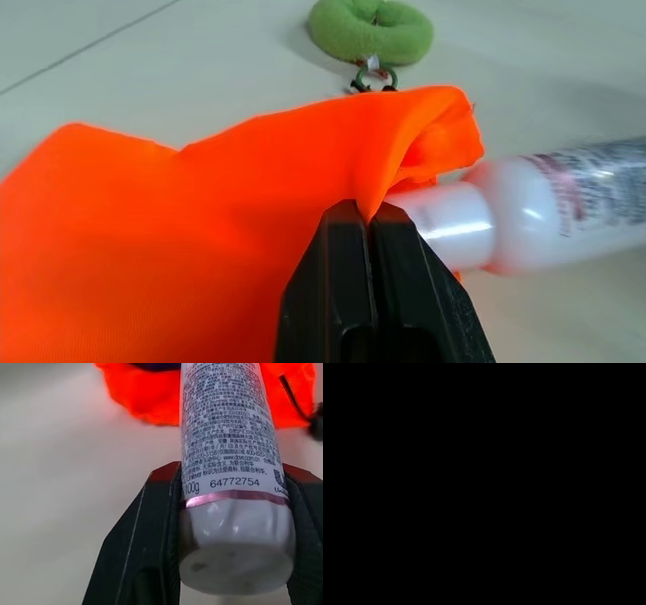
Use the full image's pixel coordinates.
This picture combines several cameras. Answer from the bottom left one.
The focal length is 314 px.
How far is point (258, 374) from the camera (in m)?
0.123
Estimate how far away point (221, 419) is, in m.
0.087
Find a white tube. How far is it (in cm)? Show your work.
Position in the image: (223, 398)
Endpoints: (181, 454), (279, 454)
Size in pixels = 279 - 181 = 98 px
Real size ≈ 2.7 cm
Distance from the camera = focal length · real size / size in pixels = 314 · 2.7 / 98 = 8.7 cm
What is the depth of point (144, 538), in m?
0.062
